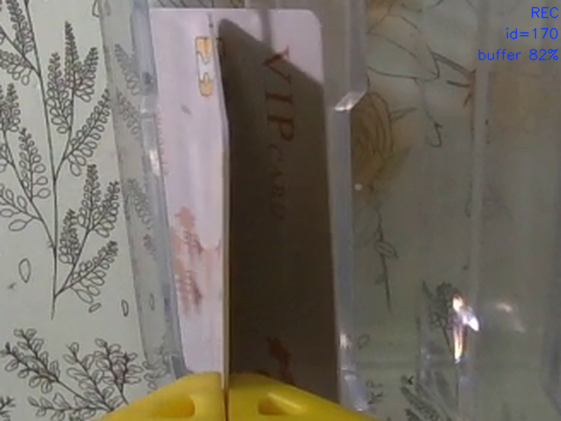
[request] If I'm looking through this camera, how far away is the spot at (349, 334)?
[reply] Approx. 16.7 centimetres
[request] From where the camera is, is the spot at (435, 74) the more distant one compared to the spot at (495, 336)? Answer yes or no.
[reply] No
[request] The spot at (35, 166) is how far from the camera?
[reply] Approx. 15.7 centimetres
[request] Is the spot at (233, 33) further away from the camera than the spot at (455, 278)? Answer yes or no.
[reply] No
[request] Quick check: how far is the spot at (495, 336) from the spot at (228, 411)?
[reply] Approx. 11.0 centimetres
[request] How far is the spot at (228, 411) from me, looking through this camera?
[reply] Approx. 7.9 centimetres
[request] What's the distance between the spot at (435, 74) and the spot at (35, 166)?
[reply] Approx. 9.6 centimetres
